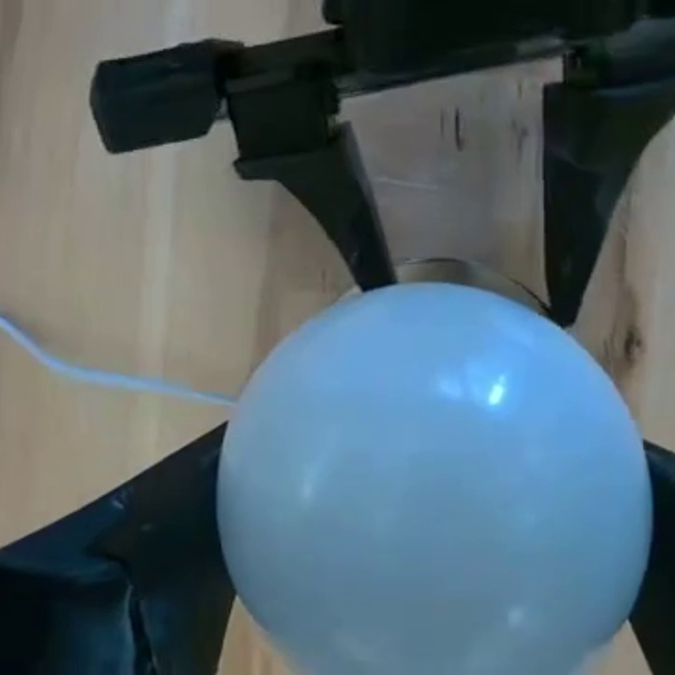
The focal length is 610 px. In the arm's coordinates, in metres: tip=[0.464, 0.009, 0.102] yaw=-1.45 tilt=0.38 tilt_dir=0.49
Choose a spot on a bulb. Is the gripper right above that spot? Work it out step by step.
Bulb: pixel (437, 488)
Going straight down, the gripper lands at: (404, 449)
Gap right in the image: about 0.005 m
Gap up in the image: about 0.002 m
Image right, in the arm's axes = (cos(yaw), sin(yaw)) = (cos(-1.45), sin(-1.45)) = (0.121, -0.993)
Image up, in the arm's axes = (-sin(yaw), cos(yaw)) = (0.993, 0.121)
Move = gap right * image right + gap up * image up = 0.005 * (0.121, -0.993) + 0.002 * (0.993, 0.121) = (0.003, -0.005) m
Target = tip + move = (0.464, 0.009) + (0.003, -0.005) = (0.467, 0.004) m
Distance to move = sqrt(0.003^2 + (-0.005)^2) = 0.006 m
Lined up (within 0.02 m)? 0.006 < 0.02, so yes
